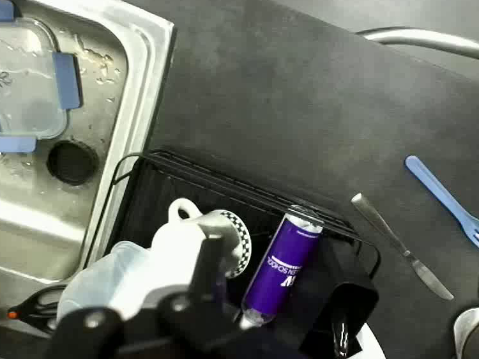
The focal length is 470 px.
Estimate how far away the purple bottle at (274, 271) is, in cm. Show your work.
Actual size ≈ 4.6 cm
Edge pixels: (260, 264), (294, 281)
Size in the image = √((294 - 260)² + (281 - 264)²) = 38 px
Distance = focal length × actual size / size in the image = 470 × 4.6 / 38 = 56.9 cm
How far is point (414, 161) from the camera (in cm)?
60.8
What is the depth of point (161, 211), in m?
0.596
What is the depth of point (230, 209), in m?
0.602
